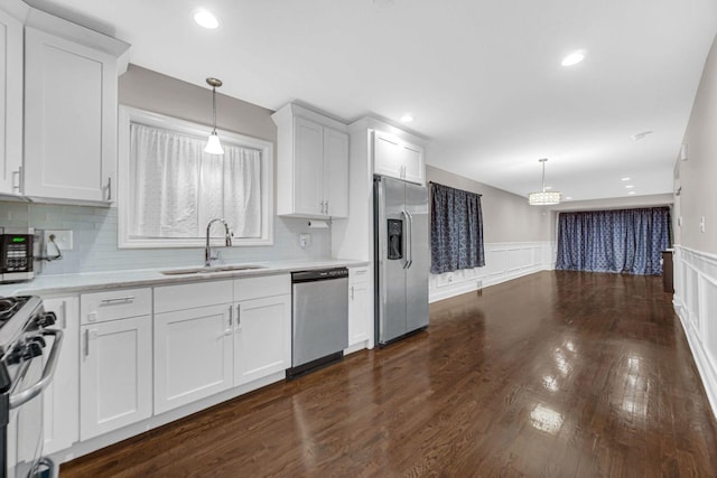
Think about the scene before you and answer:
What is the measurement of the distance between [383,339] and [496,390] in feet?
3.91

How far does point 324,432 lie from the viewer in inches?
71.1

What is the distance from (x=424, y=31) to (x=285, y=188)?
1.75 meters

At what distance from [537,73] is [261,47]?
212 cm

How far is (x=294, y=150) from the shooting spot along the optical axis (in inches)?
114

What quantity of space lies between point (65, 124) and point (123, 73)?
706 mm

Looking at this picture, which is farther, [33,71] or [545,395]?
[545,395]

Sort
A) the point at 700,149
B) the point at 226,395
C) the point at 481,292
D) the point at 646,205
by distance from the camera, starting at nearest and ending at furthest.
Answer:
the point at 226,395, the point at 700,149, the point at 481,292, the point at 646,205

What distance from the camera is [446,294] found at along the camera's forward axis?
562cm

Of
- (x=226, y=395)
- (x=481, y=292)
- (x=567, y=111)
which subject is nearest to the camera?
(x=226, y=395)

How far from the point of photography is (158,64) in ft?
7.47

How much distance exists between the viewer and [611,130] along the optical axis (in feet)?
11.9

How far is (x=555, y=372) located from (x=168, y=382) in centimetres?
294

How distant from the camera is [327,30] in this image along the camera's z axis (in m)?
1.92

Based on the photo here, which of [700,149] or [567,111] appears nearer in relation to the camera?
[700,149]

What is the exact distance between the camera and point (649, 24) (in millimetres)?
1855

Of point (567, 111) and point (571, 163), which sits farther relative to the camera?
point (571, 163)

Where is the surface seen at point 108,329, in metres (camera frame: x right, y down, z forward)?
(-1.38, 0.50, 1.66)

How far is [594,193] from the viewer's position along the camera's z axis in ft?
26.6

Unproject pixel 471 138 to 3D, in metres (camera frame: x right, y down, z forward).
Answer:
(1.47, -1.32, 3.94)

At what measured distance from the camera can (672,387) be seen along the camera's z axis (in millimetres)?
2283

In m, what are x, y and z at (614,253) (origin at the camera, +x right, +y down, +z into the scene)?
(8.25, 0.47, 9.73)

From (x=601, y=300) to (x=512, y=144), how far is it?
11.5 feet
